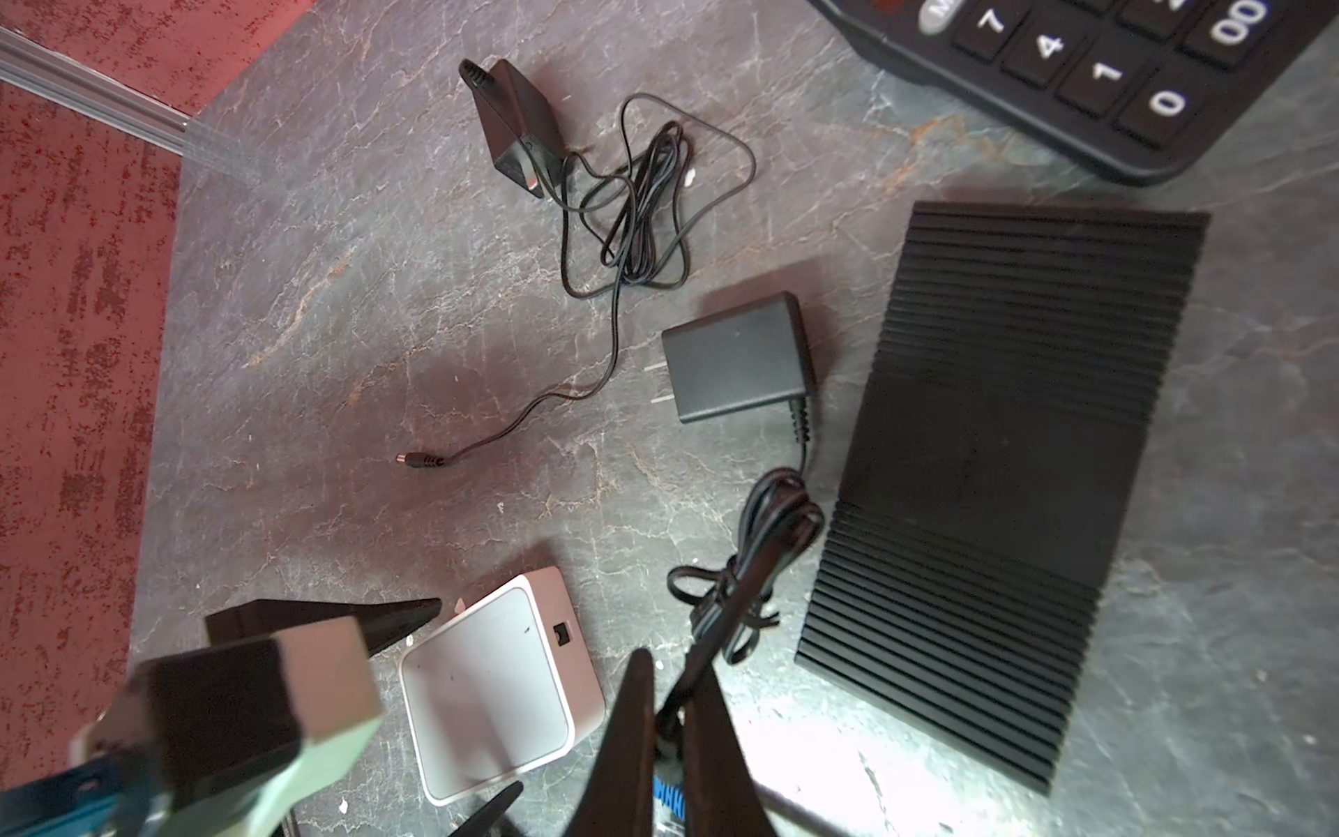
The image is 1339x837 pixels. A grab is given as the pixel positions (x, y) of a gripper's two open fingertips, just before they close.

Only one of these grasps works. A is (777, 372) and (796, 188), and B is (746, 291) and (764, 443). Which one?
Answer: B

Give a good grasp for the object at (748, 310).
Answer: [[734, 295], [755, 444]]

